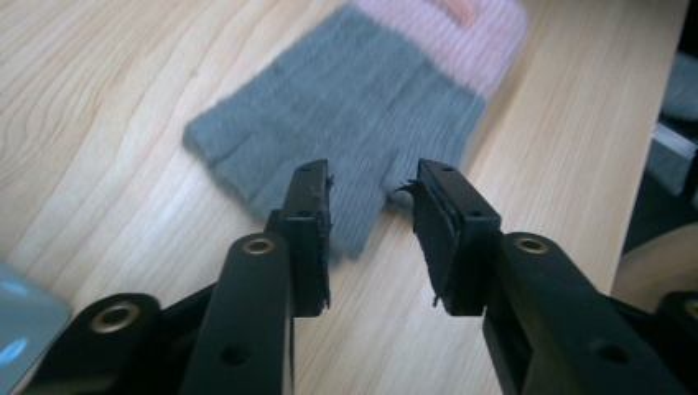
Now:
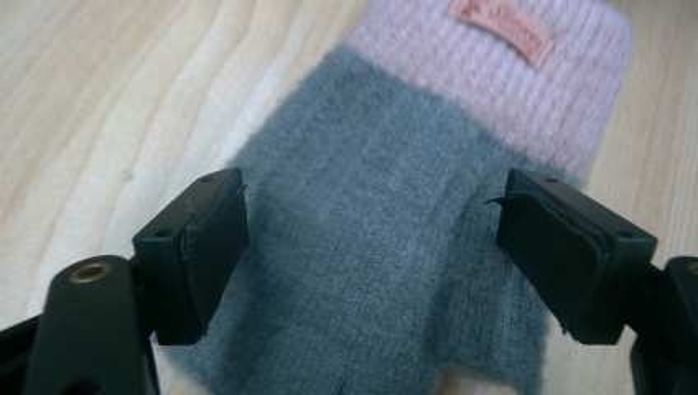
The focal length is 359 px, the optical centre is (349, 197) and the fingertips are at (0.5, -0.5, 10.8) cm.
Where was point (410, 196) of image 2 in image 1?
[378, 91]
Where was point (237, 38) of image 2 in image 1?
out of view
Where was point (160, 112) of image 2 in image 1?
[220, 37]
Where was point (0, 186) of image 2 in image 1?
[109, 68]
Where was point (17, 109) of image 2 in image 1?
[124, 21]
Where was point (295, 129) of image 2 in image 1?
[312, 48]
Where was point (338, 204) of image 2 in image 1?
[333, 91]
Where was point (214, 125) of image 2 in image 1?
[256, 49]
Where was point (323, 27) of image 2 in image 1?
out of view
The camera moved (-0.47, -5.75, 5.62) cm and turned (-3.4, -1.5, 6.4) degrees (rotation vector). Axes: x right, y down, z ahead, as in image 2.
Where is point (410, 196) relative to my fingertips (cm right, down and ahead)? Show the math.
Same point in image 1: (378, 91)
Lens distortion: small
With the camera's turn undone = (378, 91) rotated by (3.4, 1.5, -6.4) degrees = (375, 64)
Disparity in y = 64 - 196 = -132 px
Pixels from centre = 64 - 197 = -133 px
Depth = (focal length × move down - pixels from centre × move ahead) / disparity = (359 × (-5.75) - (-133) × 5.62) / (-132) = (-2064.25 - (-747.46)) / (-132) = -1316.79 / (-132) = 10.0 cm
Right of the camera = (x - centre x) × depth / focal length = (410 - 349) × 10.0 / 359 = 1.7 cm
Down from the camera = (y - centre y) × depth / focal length = (196 - 197) × 10.0 / 359 = 0.0 cm
Offset = (right, down, depth) - fingertips = (1.7, 0.0, 10.0) - (0.5, -0.5, 10.8) = (1.2, 0.5, -0.8) cm
Would the fingertips close on that exact spot? yes
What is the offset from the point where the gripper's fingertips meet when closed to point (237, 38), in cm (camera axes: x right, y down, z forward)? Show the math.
Same point in image 1: out of view, so can't triangulate
Estimated depth ≈ 14.1 cm
Right of the camera = (x - centre x) × depth / focal length = (237 - 349) × 14.1 / 359 = -4.4 cm
Down from the camera = (y - centre y) × depth / focal length = (38 - 197) × 14.1 / 359 = -6.2 cm
Offset = (right, down, depth) - fingertips = (-4.4, -6.2, 14.1) - (0.5, -0.5, 10.8) = (-4.9, -5.7, 3.3) cm
Would the fingertips close on that exact spot? no
